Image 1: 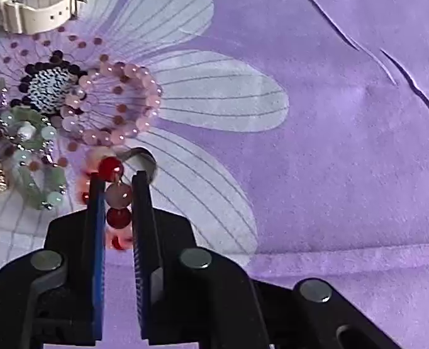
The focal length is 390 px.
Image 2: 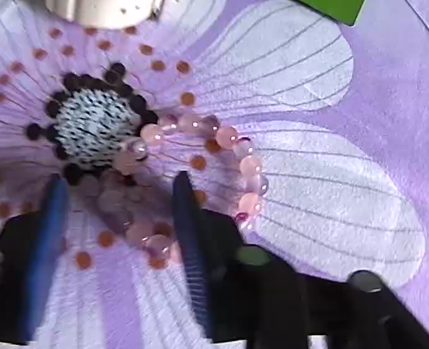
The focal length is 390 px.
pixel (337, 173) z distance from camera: 15 centimeters
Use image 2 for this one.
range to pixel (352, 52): 18 centimeters
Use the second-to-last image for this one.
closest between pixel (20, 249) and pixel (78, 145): Pixel (20, 249)
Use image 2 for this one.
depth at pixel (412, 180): 15 centimeters
